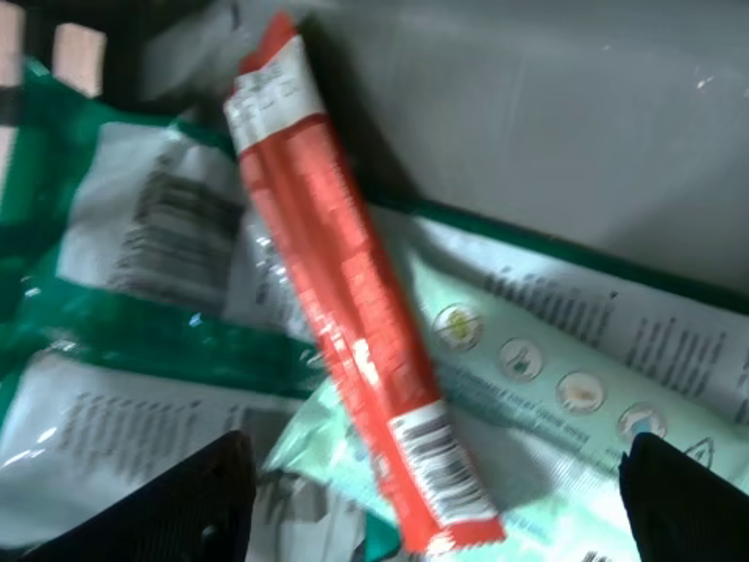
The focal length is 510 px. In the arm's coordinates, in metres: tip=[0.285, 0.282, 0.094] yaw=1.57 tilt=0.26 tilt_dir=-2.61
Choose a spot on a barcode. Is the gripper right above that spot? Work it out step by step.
Barcode: at (436, 458)
Going straight down, the gripper lands at: (451, 367)
Error right in the picture ≈ -0.002 m
Error up in the picture ≈ -0.019 m
Picture right, in the arm's axes = (cos(yaw), sin(yaw)) = (cos(1.57), sin(1.57)) = (0.001, 1.000)
Picture up, in the arm's axes = (-sin(yaw), cos(yaw)) = (-1.000, 0.001)
Move = error right × picture right + error up × picture up = -0.002 × (0.001, 1.000) + (-0.019) × (-1.000, 0.001) = (0.019, -0.002) m
Goal = tip + move = (0.285, 0.282) + (0.019, -0.002) = (0.304, 0.280) m
Length of the move = √(0.019² + (-0.002)²) = 0.019 m
Lined up (within 0.02 m)? 0.019 < 0.02, so yes
